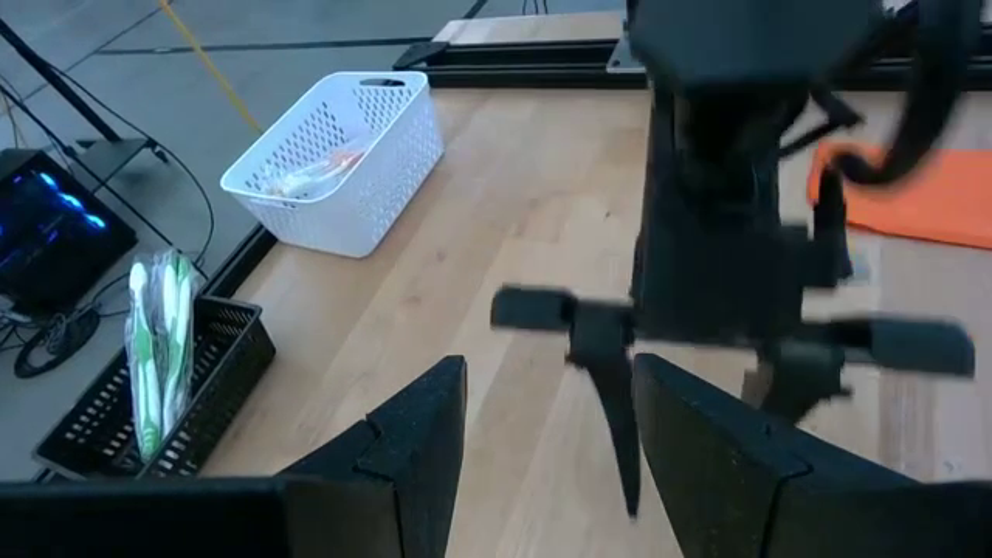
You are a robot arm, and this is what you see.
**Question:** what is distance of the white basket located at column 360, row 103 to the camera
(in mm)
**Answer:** About 567 millimetres

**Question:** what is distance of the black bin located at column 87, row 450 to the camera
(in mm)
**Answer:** About 382 millimetres

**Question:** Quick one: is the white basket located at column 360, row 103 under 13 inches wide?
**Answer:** Yes

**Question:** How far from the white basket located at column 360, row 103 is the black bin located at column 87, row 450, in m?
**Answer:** About 0.412 metres

